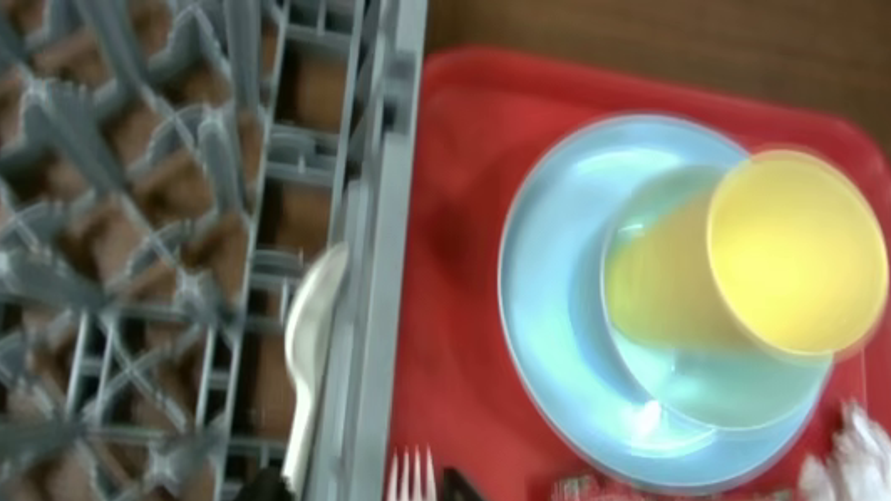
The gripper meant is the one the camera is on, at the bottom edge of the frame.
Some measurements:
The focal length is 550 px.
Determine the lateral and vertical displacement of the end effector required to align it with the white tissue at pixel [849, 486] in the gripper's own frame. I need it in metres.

right: 0.234 metres, then down: 0.121 metres

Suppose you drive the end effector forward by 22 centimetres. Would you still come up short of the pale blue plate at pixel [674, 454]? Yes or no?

no

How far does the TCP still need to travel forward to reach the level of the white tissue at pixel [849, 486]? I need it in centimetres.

12.3 centimetres

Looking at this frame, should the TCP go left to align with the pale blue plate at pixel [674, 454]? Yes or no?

no

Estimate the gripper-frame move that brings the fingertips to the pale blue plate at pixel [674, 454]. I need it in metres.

right: 0.154 metres, then down: 0.114 metres, then forward: 0.138 metres

